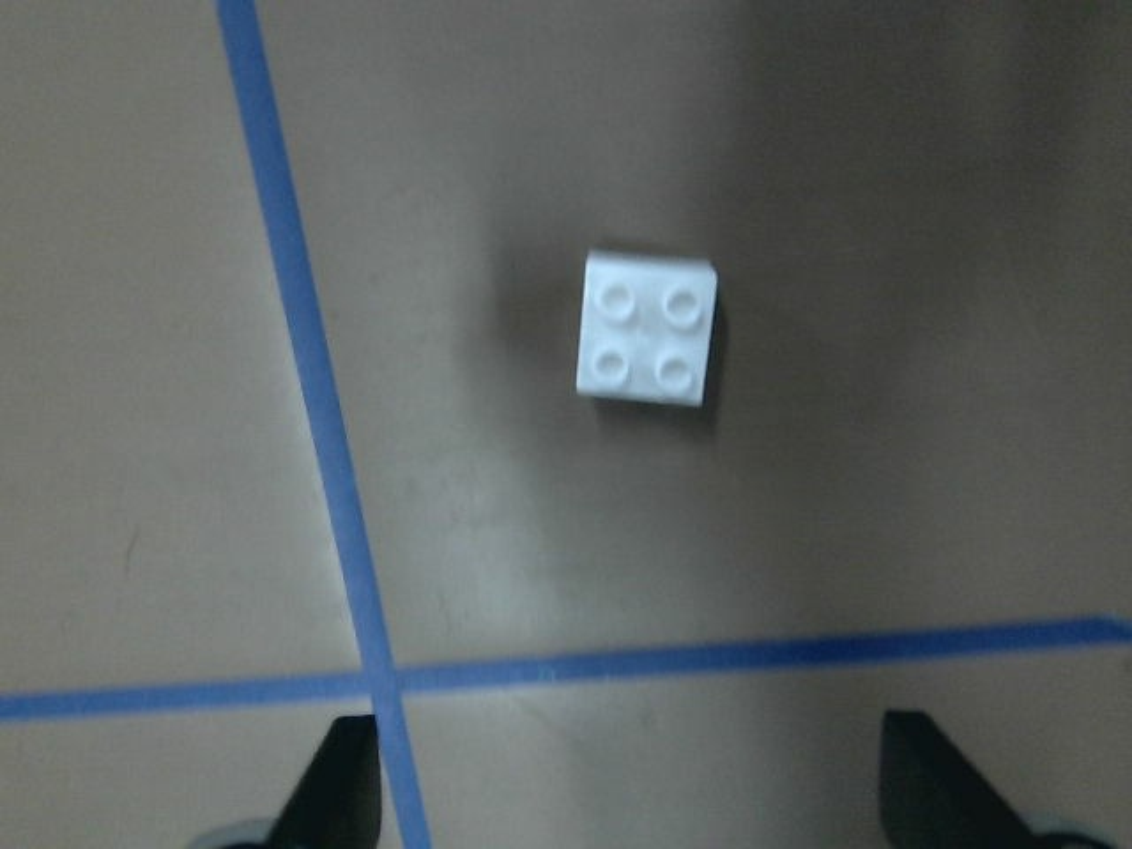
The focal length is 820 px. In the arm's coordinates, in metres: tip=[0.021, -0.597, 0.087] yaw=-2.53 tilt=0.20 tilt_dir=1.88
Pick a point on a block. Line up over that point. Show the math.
Block: pixel (646, 305)
Spot straight below the gripper: (631, 534)
Error right in the picture ≈ 0.004 m
Error up in the picture ≈ 0.070 m
Picture right, in the arm's axes = (cos(yaw), sin(yaw)) = (cos(-2.53), sin(-2.53)) = (-0.819, -0.574)
Picture up, in the arm's axes = (-sin(yaw), cos(yaw)) = (0.574, -0.819)
Move = error right × picture right + error up × picture up = 0.004 × (-0.819, -0.574) + 0.070 × (0.574, -0.819) = (0.037, -0.060) m
Goal = tip + move = (0.021, -0.597) + (0.037, -0.060) = (0.058, -0.657) m
Length of the move = √(0.037² + (-0.060)²) = 0.070 m
Lined up already (within 0.02 m)? 0.070 ≥ 0.02, so no
